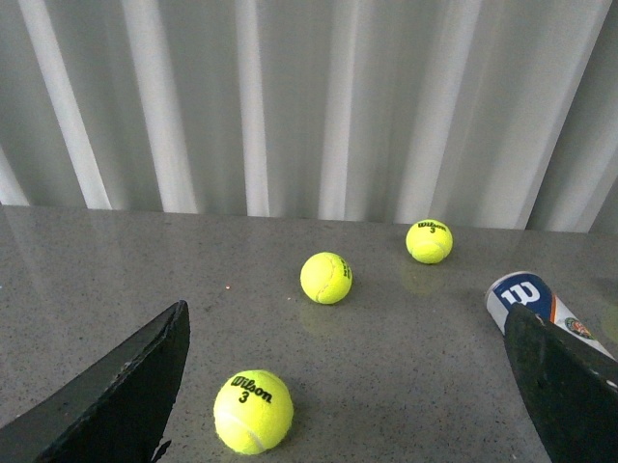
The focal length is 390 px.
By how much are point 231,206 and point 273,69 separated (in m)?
0.270

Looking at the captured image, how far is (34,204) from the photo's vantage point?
0.718 metres

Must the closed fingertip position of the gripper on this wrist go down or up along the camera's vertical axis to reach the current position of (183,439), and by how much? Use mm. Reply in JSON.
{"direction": "down", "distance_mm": 160}

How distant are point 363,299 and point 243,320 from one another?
163mm

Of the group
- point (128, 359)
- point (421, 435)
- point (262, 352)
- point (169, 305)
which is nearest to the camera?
point (128, 359)

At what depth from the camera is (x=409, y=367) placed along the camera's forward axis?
428 mm

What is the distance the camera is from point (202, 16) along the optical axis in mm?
554

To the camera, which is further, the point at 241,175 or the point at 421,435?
the point at 241,175

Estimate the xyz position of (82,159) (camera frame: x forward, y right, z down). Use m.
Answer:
(0.650, -0.384, -0.132)

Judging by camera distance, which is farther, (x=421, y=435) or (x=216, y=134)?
(x=216, y=134)

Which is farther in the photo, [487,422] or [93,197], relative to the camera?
[93,197]

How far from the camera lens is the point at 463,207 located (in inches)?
28.23

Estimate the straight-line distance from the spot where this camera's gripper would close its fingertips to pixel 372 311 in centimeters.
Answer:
41.7

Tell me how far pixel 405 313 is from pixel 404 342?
0.172 feet

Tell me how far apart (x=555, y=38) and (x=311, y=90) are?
0.360 metres

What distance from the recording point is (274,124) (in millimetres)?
619

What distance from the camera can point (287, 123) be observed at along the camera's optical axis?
0.629 metres

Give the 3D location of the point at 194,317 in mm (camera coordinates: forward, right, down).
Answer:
(475, -141, 100)

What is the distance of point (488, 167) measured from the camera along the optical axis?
0.674 meters

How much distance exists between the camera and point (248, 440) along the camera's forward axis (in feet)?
1.009

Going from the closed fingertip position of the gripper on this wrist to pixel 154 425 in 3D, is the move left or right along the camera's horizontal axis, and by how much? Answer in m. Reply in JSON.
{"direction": "left", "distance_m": 0.042}

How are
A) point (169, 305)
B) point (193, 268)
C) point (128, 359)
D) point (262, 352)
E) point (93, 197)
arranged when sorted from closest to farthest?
point (128, 359), point (262, 352), point (169, 305), point (193, 268), point (93, 197)

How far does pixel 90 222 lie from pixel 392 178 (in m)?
0.534

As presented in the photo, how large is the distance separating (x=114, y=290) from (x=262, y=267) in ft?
0.662

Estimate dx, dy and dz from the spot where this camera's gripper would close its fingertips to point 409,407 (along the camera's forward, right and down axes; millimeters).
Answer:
(282, 93, 150)

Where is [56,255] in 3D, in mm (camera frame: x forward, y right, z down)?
(574, -379, 27)

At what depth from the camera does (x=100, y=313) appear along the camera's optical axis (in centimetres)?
47.4
